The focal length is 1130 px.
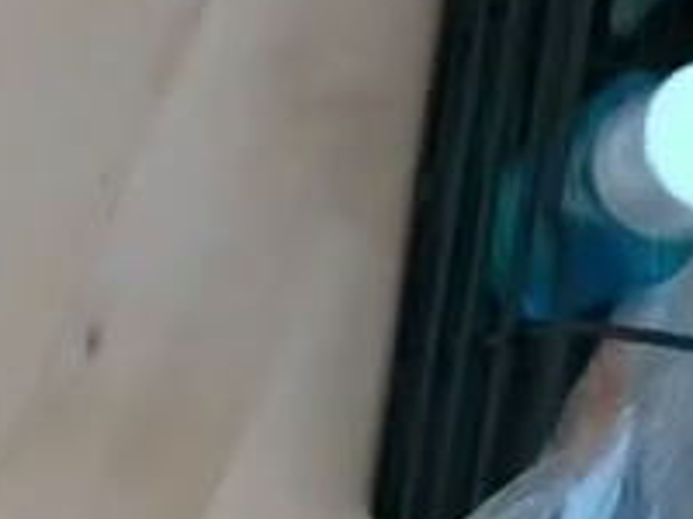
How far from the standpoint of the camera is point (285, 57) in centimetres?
26.0

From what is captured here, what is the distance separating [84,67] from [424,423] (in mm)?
109

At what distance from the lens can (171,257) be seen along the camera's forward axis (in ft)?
0.819

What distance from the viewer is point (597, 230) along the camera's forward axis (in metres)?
0.196

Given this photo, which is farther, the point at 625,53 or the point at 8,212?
the point at 625,53

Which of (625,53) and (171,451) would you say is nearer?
(171,451)

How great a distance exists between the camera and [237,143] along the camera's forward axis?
0.256m

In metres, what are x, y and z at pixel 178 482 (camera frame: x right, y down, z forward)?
(-0.038, 0.050, 0.244)

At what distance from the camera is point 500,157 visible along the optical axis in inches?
9.68

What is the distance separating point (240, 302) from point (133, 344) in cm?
2.6

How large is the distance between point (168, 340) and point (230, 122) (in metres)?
0.051

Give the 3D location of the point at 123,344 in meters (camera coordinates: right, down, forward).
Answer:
(-0.050, 0.019, 0.245)

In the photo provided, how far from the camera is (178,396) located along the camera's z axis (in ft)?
0.808

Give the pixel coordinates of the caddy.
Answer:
[479, 209]

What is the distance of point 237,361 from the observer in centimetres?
25.0

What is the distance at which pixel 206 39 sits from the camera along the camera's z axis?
25.7 cm

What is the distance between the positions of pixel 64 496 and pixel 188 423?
1.26 inches
